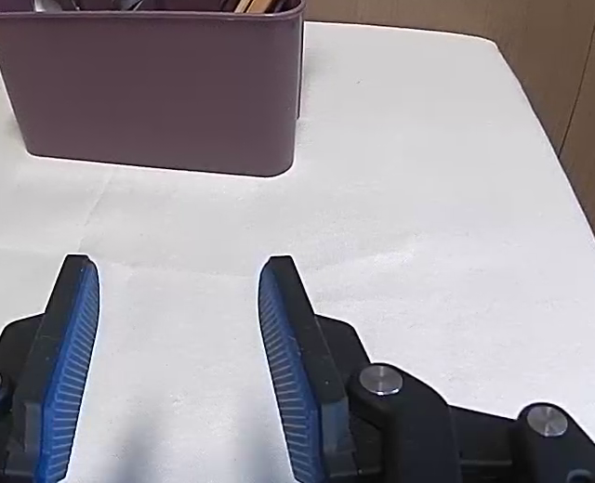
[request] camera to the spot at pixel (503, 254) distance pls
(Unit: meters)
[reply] Somewhere near 0.298 m.
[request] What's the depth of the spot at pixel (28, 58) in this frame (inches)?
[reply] Around 11.3 in.
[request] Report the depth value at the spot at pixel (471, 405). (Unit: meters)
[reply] The depth is 0.237 m.
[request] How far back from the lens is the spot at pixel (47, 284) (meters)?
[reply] Close to 0.270 m.
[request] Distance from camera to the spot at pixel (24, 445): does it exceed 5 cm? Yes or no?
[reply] yes
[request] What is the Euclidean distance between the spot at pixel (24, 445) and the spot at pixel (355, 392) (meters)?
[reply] My estimate is 0.047 m.
